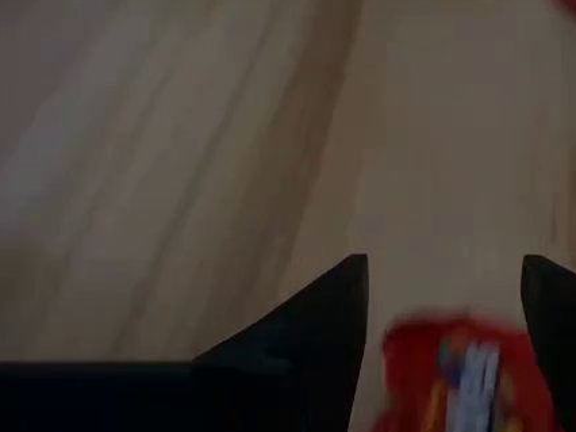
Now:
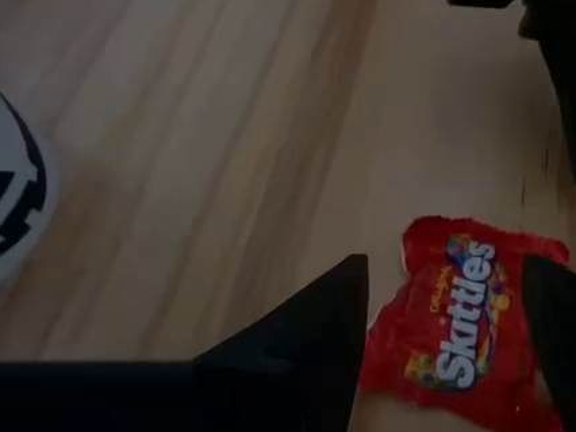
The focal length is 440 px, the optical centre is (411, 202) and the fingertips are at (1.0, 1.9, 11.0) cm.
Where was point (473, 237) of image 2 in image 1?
[471, 343]
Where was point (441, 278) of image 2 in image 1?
[432, 399]
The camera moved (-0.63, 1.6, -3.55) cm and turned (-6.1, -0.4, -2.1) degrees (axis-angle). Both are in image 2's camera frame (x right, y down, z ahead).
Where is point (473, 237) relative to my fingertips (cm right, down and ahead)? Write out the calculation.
In image 1: (471, 343)
Lens distortion: small
Without the rotation = (471, 343) rotated by (6.1, 0.4, 2.1) degrees = (468, 295)
Parallax in y = 295 - 237 = 58 px
Pixels from centre = 295 - 202 = 93 px
Depth = (focal length · move down - pixels from centre · move ahead) / parallax = (440 · 1.6 - 93 · (-3.55)) / 58 = (704 - (-330.15)) / 58 = 1034.15 / 58 = 17.8 cm
Right of the camera = (x - centre x) · depth / focal length = (473 - 411) · 17.8 / 440 = 2.5 cm
Down from the camera = (y - centre y) · depth / focal length = (237 - 202) · 17.8 / 440 = 1.4 cm
From the fingertips = (right, down, depth) - fingertips = (2.5, 1.4, 17.8) - (1.0, 1.9, 11.0) = (1.5, -0.5, 6.8) cm
Between the fingers? no
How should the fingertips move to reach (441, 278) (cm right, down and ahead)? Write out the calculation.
In image 1: (432, 399)
Lens distortion: small
Without the rotation = (432, 399) rotated by (6.1, 0.4, 2.1) degrees = (428, 346)
Parallax in y = 346 - 278 = 68 px
Pixels from centre = 346 - 202 = 144 px
Depth = (focal length · move down - pixels from centre · move ahead) / parallax = (440 · 1.6 - 144 · (-3.55)) / 68 = (704 - (-511.2)) / 68 = 1215.2 / 68 = 17.9 cm
Right of the camera = (x - centre x) · depth / focal length = (441 - 411) · 17.9 / 440 = 1.2 cm
Down from the camera = (y - centre y) · depth / focal length = (278 - 202) · 17.9 / 440 = 3.1 cm
From the fingertips = (right, down, depth) - fingertips = (1.2, 3.1, 17.9) - (1.0, 1.9, 11.0) = (0.2, 1.2, 6.9) cm
Between the fingers? no
